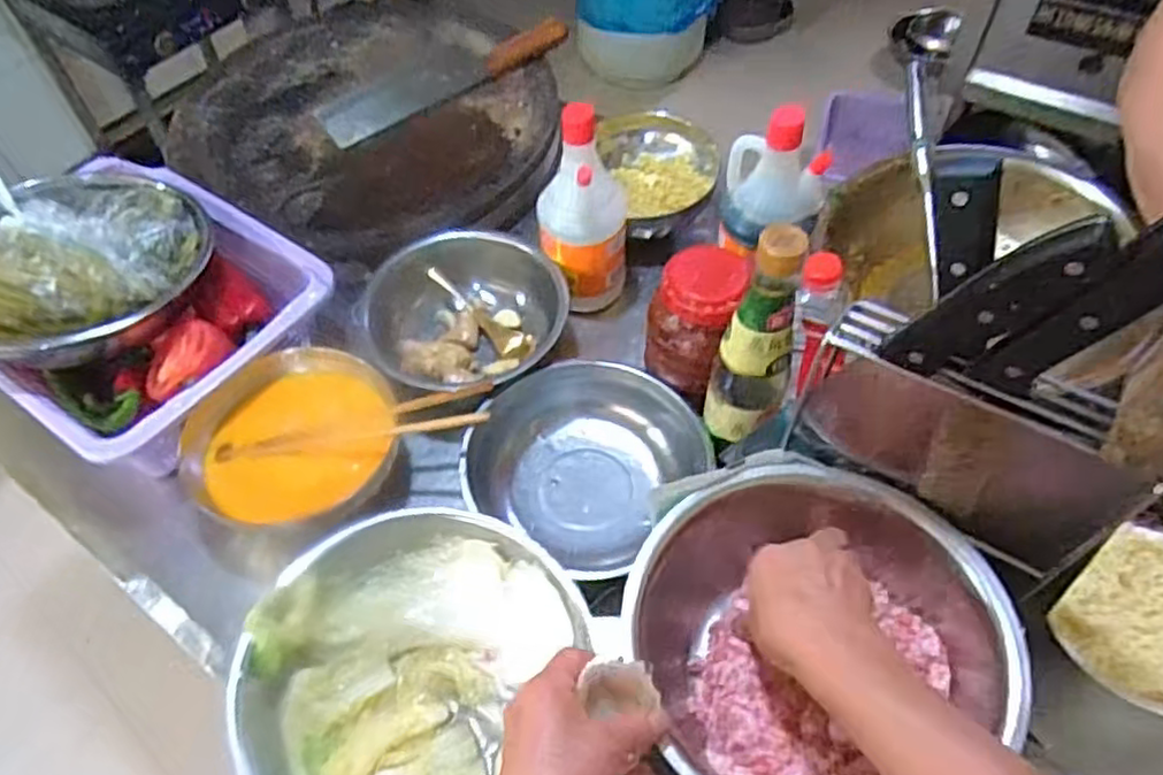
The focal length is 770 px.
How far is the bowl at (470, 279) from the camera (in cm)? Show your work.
Edge pixels: (362, 310), (569, 310)
True size ≈ 21.0 cm
Size in the image = 569 - 362 = 207 px
Distance from the camera = focal length * true size / size in the image = 770 * 21.0 / 207 = 78.1 cm
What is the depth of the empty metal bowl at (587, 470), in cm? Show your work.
Edge pixels: (482, 407), (653, 525)
True size ≈ 19.0 cm
Size in the image = sqrt((653 - 482)^2 + (525 - 407)^2) = 208 px
Distance from the camera = focal length * true size / size in the image = 770 * 19.0 / 208 = 70.3 cm
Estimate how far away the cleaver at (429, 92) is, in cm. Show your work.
Edge pixels: (324, 131), (558, 20)
True size ≈ 33.3 cm
Size in the image = sqrt((558 - 324)^2 + (131 - 20)^2) = 259 px
Distance from the camera = focal length * true size / size in the image = 770 * 33.3 / 259 = 99.0 cm
